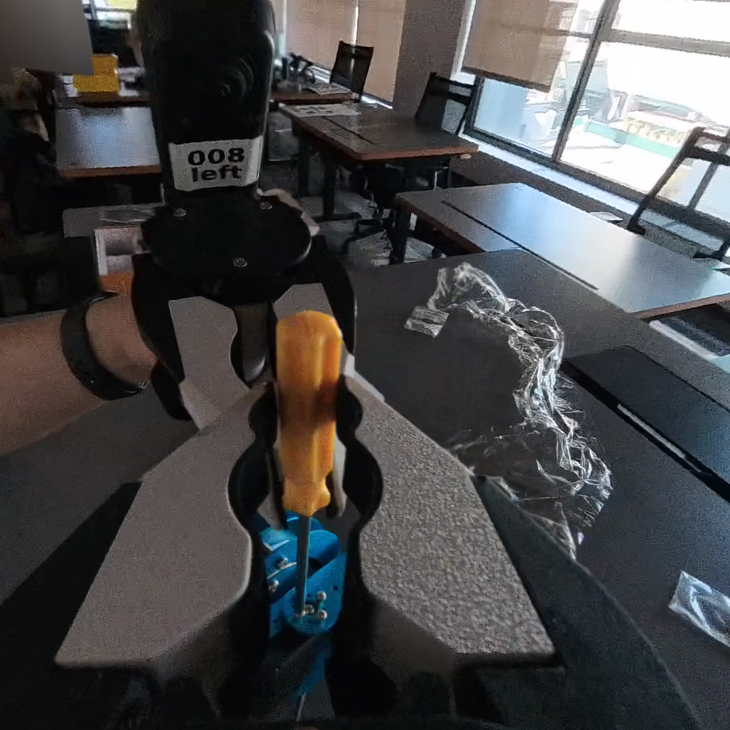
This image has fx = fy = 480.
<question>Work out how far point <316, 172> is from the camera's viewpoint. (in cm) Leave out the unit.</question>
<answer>464.4</answer>
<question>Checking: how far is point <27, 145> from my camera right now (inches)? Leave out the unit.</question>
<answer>100.5</answer>
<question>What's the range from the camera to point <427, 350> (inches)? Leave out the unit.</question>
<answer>21.7</answer>
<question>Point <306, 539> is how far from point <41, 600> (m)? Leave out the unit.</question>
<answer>0.110</answer>
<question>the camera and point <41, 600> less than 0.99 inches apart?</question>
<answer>No.</answer>
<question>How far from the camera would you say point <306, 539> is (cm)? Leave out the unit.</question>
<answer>16.5</answer>
